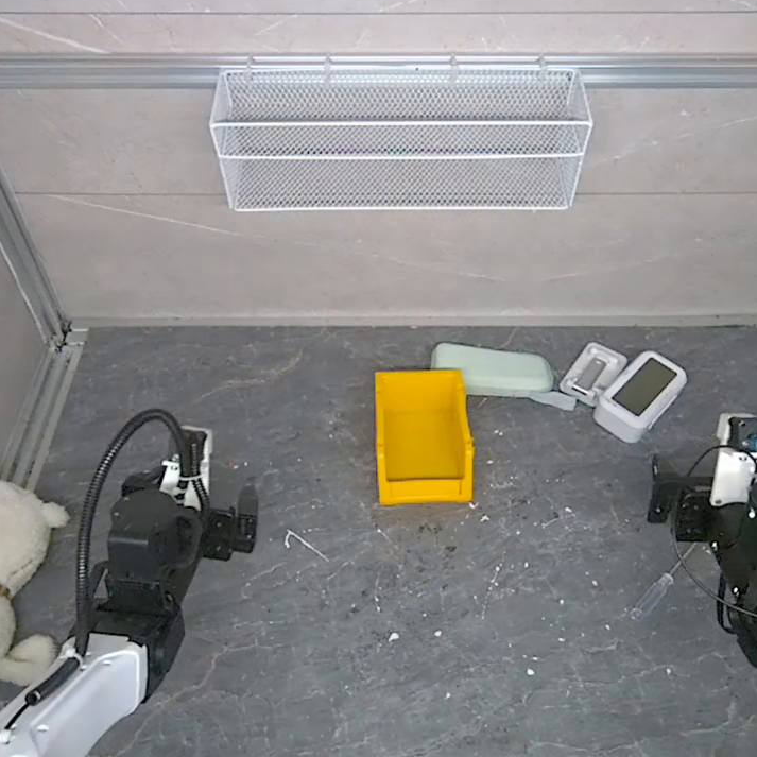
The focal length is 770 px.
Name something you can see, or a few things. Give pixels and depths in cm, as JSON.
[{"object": "white wire mesh basket", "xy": [272, 153], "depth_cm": 102.4}, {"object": "yellow plastic bin", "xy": [426, 453], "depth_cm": 111.2}, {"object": "small white open box", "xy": [587, 379], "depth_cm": 114.4}, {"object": "white digital display device", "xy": [649, 389], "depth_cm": 109.4}]
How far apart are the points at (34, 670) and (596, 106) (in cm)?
95.1
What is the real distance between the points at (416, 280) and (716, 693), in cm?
69.7
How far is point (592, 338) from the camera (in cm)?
121.8
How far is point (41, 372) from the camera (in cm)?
124.8
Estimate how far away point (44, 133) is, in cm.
101.1
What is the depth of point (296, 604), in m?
0.935
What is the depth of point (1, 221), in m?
1.076
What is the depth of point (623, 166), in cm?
105.6
